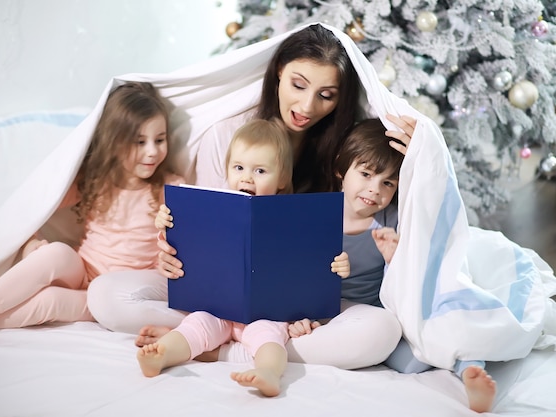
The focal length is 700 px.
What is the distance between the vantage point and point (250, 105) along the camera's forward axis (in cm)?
170

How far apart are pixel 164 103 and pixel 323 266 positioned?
629 millimetres

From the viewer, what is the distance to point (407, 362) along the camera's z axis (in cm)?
137

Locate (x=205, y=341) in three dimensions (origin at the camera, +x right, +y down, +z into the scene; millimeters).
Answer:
(-137, 252, 1328)

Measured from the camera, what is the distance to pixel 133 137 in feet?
5.30

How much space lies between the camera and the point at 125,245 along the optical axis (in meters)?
1.65

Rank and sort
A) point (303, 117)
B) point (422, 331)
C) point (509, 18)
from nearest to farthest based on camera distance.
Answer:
1. point (422, 331)
2. point (303, 117)
3. point (509, 18)

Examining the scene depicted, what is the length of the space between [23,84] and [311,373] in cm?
154

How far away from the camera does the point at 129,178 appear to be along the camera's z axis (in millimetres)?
1695

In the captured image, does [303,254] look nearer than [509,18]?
Yes

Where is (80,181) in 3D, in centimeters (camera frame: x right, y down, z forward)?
(-48, -7, 169)

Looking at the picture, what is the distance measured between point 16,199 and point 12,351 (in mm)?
421

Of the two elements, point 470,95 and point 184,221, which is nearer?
point 184,221

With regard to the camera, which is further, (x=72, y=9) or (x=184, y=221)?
(x=72, y=9)

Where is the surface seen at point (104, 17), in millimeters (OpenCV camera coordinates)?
(-635, -699, 2567)

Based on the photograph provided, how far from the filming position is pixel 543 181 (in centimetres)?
357

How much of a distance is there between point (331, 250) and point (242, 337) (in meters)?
0.24

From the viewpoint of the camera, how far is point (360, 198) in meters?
1.51

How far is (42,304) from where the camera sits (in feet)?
4.87

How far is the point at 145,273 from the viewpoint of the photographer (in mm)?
1534

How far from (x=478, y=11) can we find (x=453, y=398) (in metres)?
1.45

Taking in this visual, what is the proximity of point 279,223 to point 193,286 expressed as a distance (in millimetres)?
232

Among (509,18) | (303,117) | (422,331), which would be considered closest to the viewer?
(422,331)
